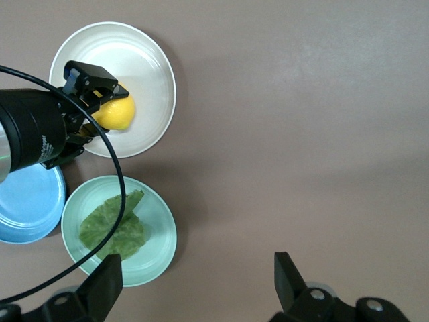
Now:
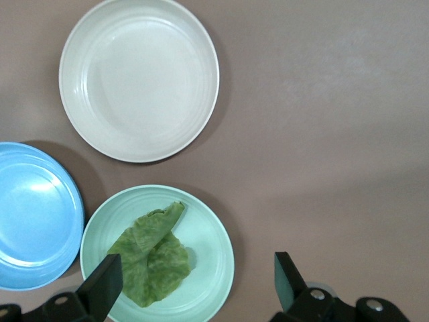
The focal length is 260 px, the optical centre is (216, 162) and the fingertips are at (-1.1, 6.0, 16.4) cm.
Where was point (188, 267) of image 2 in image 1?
[144, 239]
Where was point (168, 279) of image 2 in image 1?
[128, 246]
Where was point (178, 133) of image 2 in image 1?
[143, 137]
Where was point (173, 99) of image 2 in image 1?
[140, 108]
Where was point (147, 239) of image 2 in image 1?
[113, 215]
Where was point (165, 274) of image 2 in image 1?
[126, 242]
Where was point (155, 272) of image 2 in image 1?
[119, 240]
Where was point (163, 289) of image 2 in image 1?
[124, 253]
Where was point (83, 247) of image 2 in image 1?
[63, 217]
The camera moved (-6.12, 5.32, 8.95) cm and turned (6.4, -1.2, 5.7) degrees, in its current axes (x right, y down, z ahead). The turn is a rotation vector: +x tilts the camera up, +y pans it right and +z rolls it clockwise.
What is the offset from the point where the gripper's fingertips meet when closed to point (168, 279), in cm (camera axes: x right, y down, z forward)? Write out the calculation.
Same point in image 1: (128, 246)
Lens distortion: small
Without the rotation = (128, 246) rotated by (-6.4, 1.2, -5.7) degrees = (141, 287)
Disparity in x = 141 - 168 = -27 px
Pixels from centre = 141 - 216 = -75 px
Depth = (focal length * move right - pixels from centre * move ahead) / disparity = (260 * (-6.12) - (-75) * 8.95) / (-27) = (-1591.2 - (-671.25)) / (-27) = -919.95 / (-27) = 34.1 cm
Right of the camera = (x - centre x) * depth / focal length = (168 - 216) * 34.1 / 260 = -6.3 cm
Down from the camera = (y - centre y) * depth / focal length = (279 - 162) * 34.1 / 260 = 15.3 cm
From the fingertips = (right, down, depth) - fingertips = (-6.3, 15.3, 34.1) - (-1.1, 6.0, 16.4) = (-5.2, 9.3, 17.7) cm
If I closed now, would that point be between the fingertips? no
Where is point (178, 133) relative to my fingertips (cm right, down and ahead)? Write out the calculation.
Same point in image 1: (143, 137)
Lens distortion: small
Without the rotation = (143, 137) rotated by (-6.4, 1.2, -5.7) degrees = (148, 173)
Disparity in y = 173 - 133 = 40 px
Pixels from centre = 173 - 162 = 11 px
Depth = (focal length * move down - pixels from centre * move ahead) / disparity = (260 * 5.32 - 11 * 8.95) / 40 = (1383.2 - 98.45) / 40 = 1284.75 / 40 = 32.1 cm
Right of the camera = (x - centre x) * depth / focal length = (178 - 216) * 32.1 / 260 = -4.7 cm
Down from the camera = (y - centre y) * depth / focal length = (133 - 162) * 32.1 / 260 = -3.6 cm
From the fingertips = (right, down, depth) - fingertips = (-4.7, -3.6, 32.1) - (-1.1, 6.0, 16.4) = (-3.6, -9.6, 15.7) cm
If I closed now, would that point be between the fingertips? no
